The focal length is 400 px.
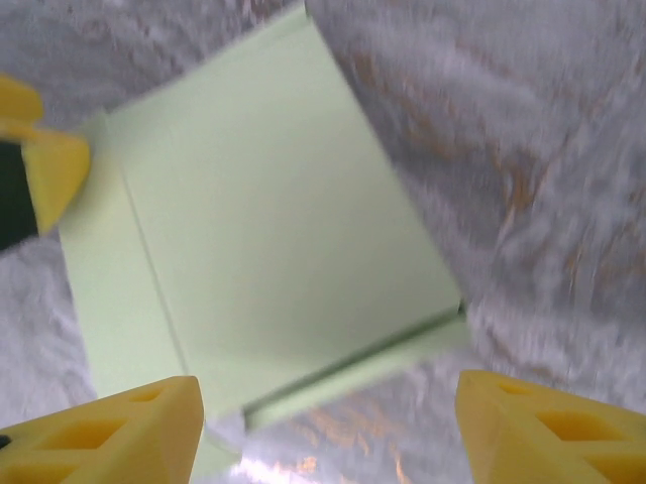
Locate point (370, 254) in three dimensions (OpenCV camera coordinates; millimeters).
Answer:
(17, 4, 141)

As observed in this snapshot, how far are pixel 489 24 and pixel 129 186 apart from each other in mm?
190

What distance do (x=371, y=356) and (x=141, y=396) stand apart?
3.14 inches

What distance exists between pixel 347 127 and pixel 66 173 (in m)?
0.112

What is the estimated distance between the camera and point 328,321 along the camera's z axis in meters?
0.138

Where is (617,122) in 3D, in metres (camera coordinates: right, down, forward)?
(0.132, -0.054, 0.176)

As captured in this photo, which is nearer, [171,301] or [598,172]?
[171,301]

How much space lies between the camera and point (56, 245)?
0.253m

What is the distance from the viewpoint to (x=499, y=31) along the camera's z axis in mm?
196

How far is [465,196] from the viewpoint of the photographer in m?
0.190

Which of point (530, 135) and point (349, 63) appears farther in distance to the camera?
point (349, 63)

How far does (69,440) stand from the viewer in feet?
0.229

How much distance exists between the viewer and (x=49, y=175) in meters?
0.142

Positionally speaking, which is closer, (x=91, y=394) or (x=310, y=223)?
(x=310, y=223)

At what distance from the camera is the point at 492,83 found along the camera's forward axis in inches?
7.63

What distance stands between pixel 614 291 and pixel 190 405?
0.574ft

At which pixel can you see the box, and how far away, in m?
(273, 222), 0.150 m

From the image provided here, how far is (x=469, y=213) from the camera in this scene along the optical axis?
0.188m
